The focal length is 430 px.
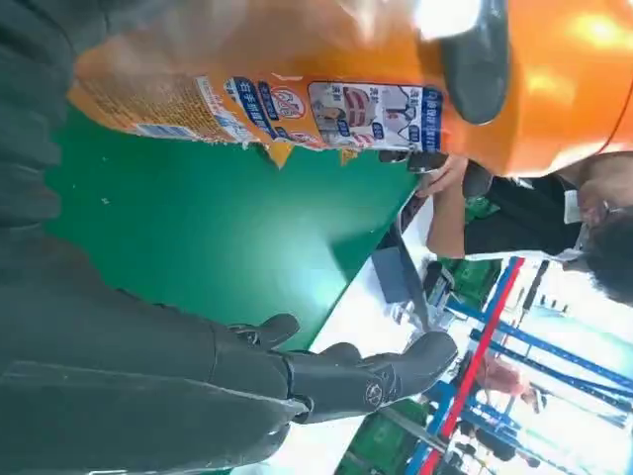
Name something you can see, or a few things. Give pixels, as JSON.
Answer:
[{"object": "held bottle", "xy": [396, 80]}]

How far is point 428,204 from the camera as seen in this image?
0.912m

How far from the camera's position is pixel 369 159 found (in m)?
0.617

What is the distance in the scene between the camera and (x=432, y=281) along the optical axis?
1.021 metres

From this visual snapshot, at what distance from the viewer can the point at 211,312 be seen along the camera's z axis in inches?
18.19

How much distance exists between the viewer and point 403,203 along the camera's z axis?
0.779 metres

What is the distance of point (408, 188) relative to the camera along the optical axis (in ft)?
2.535

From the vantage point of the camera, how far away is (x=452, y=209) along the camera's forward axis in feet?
3.042

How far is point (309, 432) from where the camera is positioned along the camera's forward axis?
2.638 ft

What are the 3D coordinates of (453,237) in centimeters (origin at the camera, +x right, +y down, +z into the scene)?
(31.6, -0.1, 96.3)
